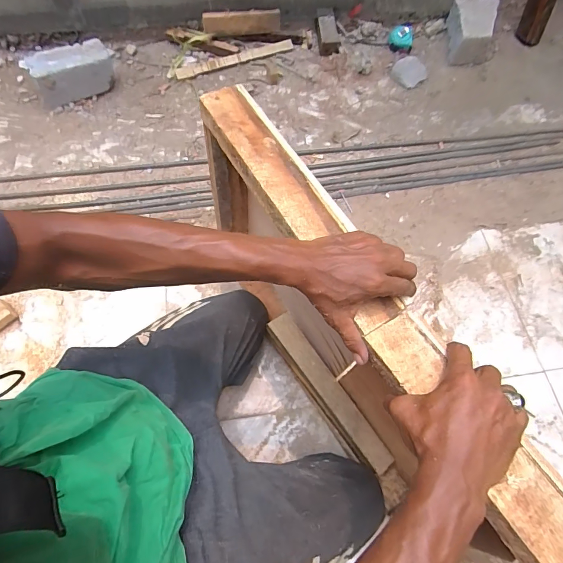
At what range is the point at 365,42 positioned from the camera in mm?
1264

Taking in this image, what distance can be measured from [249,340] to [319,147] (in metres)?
0.654

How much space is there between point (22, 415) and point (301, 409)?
499 millimetres

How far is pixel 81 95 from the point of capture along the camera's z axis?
1128mm

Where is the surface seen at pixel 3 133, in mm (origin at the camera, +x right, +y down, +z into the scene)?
(-832, -444, 1074)

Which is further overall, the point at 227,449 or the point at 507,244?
the point at 507,244

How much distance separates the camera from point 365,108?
1.134 metres

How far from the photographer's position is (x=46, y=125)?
106.6cm

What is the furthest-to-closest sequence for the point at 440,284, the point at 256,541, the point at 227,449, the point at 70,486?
the point at 440,284 → the point at 227,449 → the point at 256,541 → the point at 70,486

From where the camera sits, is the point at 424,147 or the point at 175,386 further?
the point at 424,147

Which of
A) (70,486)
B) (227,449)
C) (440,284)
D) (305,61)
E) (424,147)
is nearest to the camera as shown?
(70,486)

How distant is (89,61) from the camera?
106.4 cm

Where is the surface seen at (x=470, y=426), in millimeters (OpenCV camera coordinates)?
(155, 120, 295)

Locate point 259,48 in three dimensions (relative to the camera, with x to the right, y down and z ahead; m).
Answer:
(-0.073, -0.788, 1.217)

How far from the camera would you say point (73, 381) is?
0.448 metres

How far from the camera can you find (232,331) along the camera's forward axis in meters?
0.627

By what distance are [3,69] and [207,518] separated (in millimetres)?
1523

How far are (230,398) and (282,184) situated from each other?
0.476 m

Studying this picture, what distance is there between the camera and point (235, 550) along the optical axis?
41.9 cm

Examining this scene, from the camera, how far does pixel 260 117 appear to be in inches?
20.17

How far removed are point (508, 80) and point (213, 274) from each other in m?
1.364

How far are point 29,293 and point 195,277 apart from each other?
2.370ft

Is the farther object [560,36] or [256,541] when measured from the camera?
[560,36]
